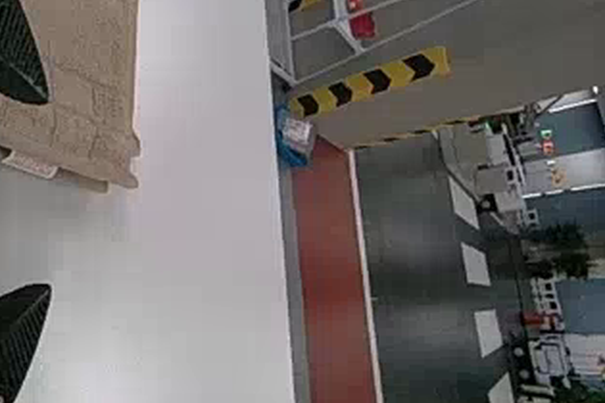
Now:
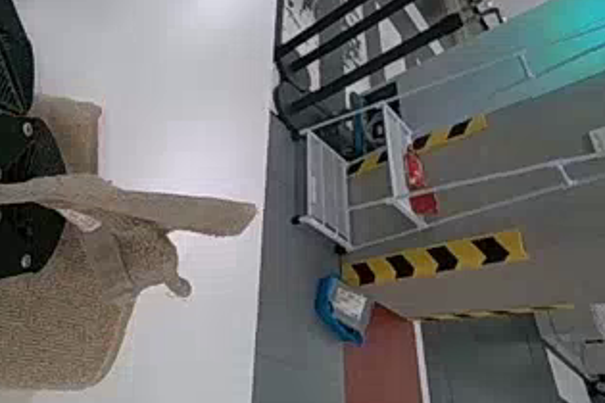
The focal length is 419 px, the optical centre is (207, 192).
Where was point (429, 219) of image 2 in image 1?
[366, 44]
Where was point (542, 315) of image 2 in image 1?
[448, 145]
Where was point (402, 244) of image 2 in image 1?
[341, 72]
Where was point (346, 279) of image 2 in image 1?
[293, 111]
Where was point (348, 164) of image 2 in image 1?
[289, 1]
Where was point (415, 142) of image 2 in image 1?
out of view
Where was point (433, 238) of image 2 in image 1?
[368, 63]
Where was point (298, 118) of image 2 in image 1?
out of view
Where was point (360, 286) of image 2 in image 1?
[304, 117]
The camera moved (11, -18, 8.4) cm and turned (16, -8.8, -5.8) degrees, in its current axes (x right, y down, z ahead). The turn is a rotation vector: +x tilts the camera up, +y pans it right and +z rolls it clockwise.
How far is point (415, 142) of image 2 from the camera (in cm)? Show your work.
Match in image 1: out of view, so can't triangulate
Depth by eye: about 218.8 cm
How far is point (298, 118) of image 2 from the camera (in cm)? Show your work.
Match in image 1: out of view, so can't triangulate
Depth by eye: about 233.8 cm
